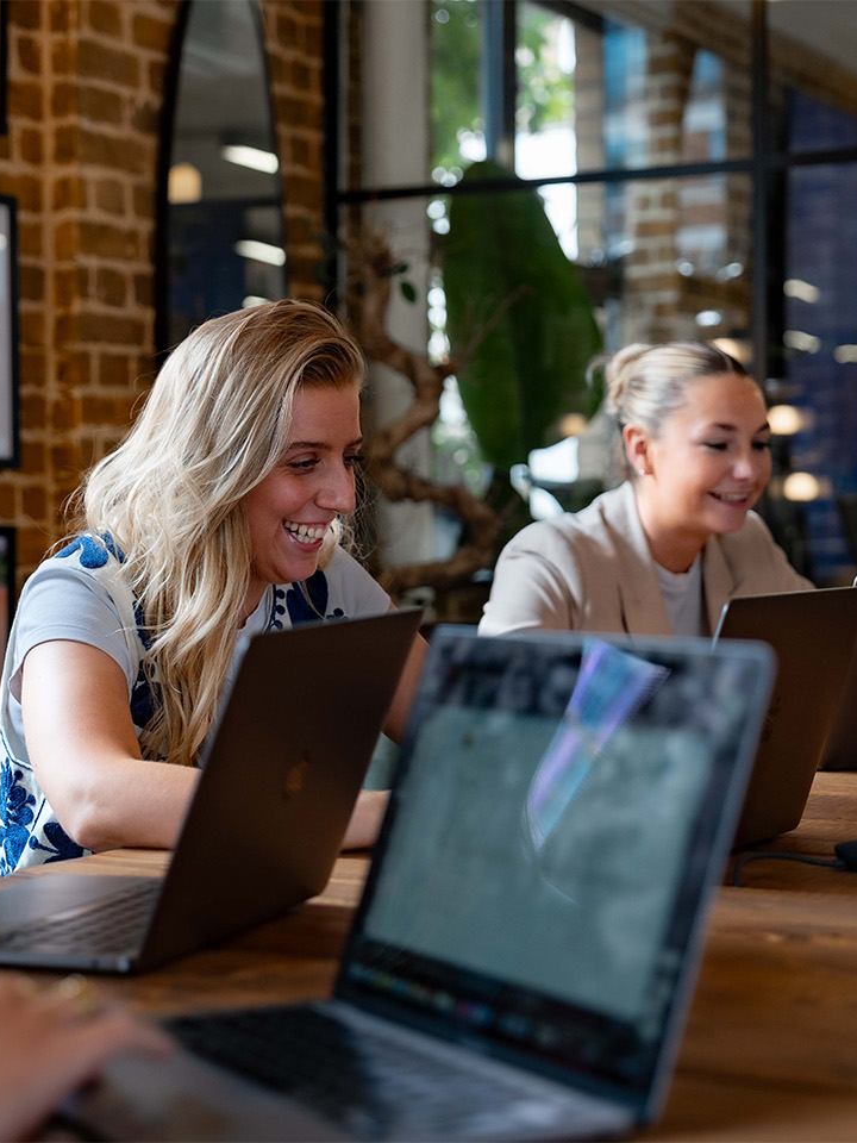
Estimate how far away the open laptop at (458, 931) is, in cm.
87.1
